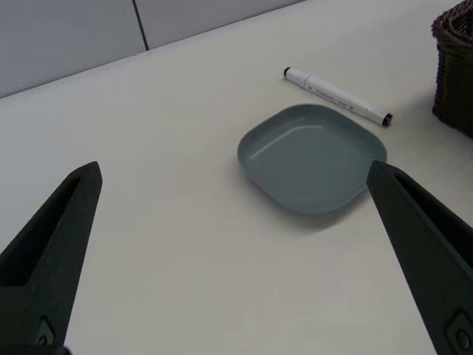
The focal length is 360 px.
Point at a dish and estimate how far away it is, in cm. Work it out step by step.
Pixel: (312, 156)
Edges: (259, 124), (363, 195)
Span in the image = sqrt((363 - 259)**2 + (195 - 124)**2) = 126 px
Actual span ~ 13.6 cm
Depth = focal length * actual span / span in the image = 360 * 13.6 / 126 = 38.9 cm
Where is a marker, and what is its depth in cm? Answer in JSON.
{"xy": [337, 97], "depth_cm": 43.1}
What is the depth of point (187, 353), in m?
0.283
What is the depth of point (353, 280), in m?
0.300
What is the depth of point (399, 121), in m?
0.405
